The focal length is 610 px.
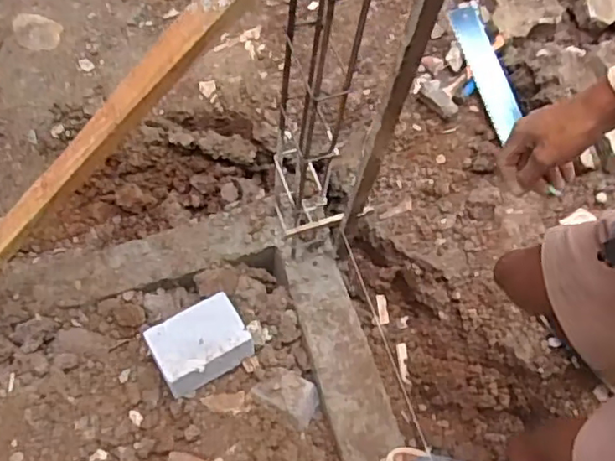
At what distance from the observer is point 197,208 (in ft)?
5.01

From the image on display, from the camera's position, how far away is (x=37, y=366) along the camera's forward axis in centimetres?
134.3

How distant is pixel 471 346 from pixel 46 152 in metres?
1.12

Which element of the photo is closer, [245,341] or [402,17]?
[245,341]

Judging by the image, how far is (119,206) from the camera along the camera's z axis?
150.4cm

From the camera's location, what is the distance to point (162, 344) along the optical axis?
1.30 metres

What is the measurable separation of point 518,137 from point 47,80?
1.27 meters

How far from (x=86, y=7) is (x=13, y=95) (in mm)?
318

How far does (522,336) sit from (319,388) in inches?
18.08

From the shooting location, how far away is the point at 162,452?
126.9 cm

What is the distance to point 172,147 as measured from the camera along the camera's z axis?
1.51 m

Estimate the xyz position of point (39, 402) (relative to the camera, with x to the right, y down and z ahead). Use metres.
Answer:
(-0.569, 0.366, 1.300)

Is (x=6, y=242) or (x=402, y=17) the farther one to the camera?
(x=402, y=17)

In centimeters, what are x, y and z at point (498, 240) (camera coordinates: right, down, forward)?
(42.0, 2.1, 134.5)

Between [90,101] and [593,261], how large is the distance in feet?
4.09

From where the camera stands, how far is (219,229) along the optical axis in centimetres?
150.6

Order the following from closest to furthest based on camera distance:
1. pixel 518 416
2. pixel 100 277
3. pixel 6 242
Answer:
pixel 6 242 < pixel 518 416 < pixel 100 277

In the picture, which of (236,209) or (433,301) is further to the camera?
(236,209)

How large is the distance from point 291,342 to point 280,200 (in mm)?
341

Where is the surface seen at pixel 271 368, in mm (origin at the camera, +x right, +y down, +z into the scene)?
(-81, 315, 1401)

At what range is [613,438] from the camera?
0.64 metres

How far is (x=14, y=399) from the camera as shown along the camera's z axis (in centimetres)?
131.0

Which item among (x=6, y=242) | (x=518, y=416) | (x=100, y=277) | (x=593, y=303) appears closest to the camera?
(x=593, y=303)
